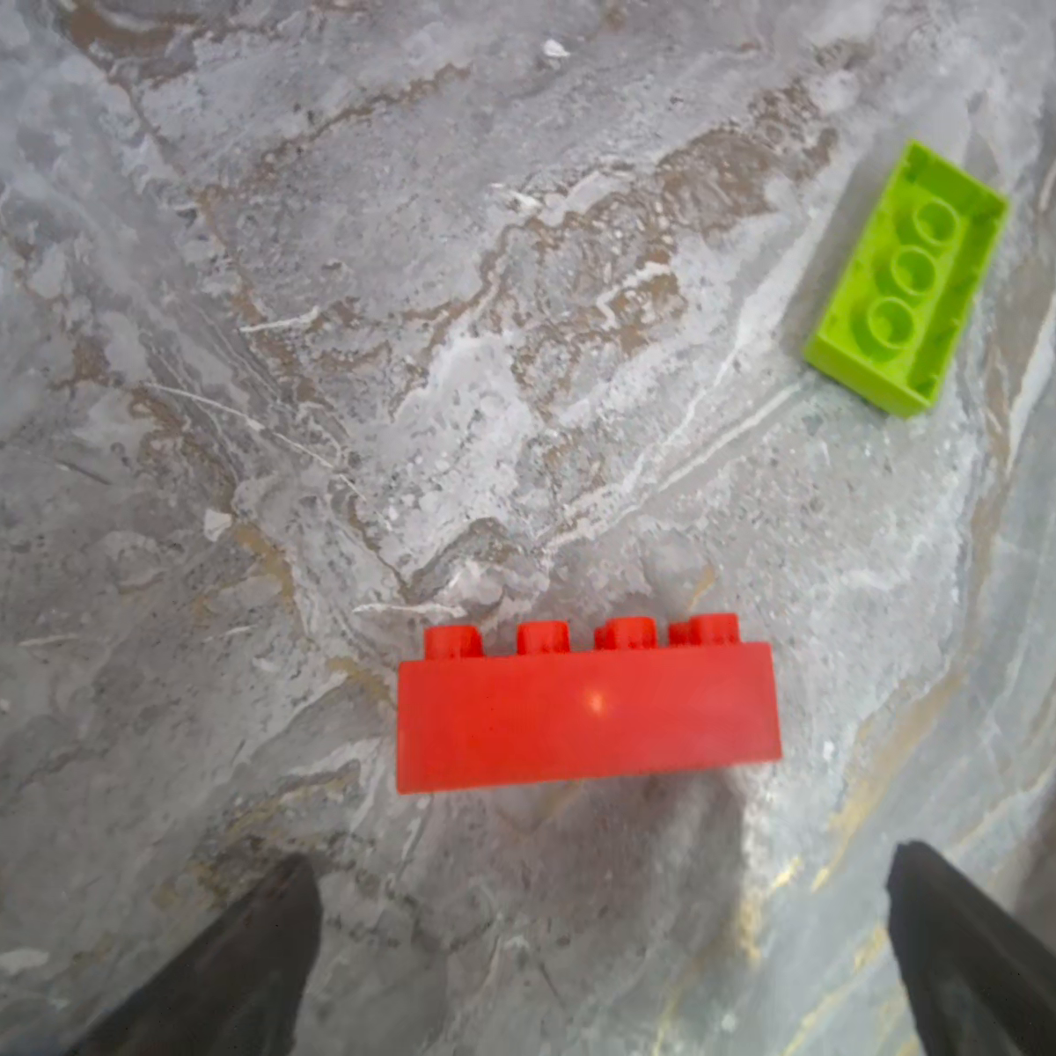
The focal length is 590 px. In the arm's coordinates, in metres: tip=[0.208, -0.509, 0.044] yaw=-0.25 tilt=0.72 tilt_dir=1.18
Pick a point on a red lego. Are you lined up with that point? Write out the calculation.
Red lego: pixel (547, 713)
Where the gripper would land, going straight down: (581, 843)
Offset right in the picture ≈ -0.008 m
Offset up in the picture ≈ 0.025 m
Picture right, in the arm's axes = (cos(yaw), sin(yaw)) = (cos(-0.25), sin(-0.25)) = (0.969, -0.247)
Picture up, in the arm's axes = (-sin(yaw), cos(yaw)) = (0.247, 0.969)
Move = offset right * picture right + offset up * picture up = -0.008 * (0.969, -0.247) + 0.025 * (0.247, 0.969) = (-0.002, 0.026) m
New position = tip + move = (0.208, -0.509) + (-0.002, 0.026) = (0.206, -0.483) m
Distance to move = sqrt((-0.002)^2 + 0.026^2) = 0.026 m
Lined up (within 0.02 m)? 0.026 >= 0.02, so no
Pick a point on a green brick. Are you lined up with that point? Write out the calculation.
Green brick: pixel (894, 320)
Where the gripper would land, going straight down: (581, 843)
Offset right in the picture ≈ 0.077 m
Offset up in the picture ≈ 0.114 m
Picture right, in the arm's axes = (cos(yaw), sin(yaw)) = (cos(-0.25), sin(-0.25)) = (0.969, -0.247)
Picture up, in the arm's axes = (-sin(yaw), cos(yaw)) = (0.247, 0.969)
Move = offset right * picture right + offset up * picture up = 0.077 * (0.969, -0.247) + 0.114 * (0.247, 0.969) = (0.103, 0.091) m
New position = tip + move = (0.208, -0.509) + (0.103, 0.091) = (0.311, -0.418) m
Distance to move = sqrt(0.103^2 + 0.091^2) = 0.137 m
Lined up (within 0.02 m)? 0.137 >= 0.02, so no
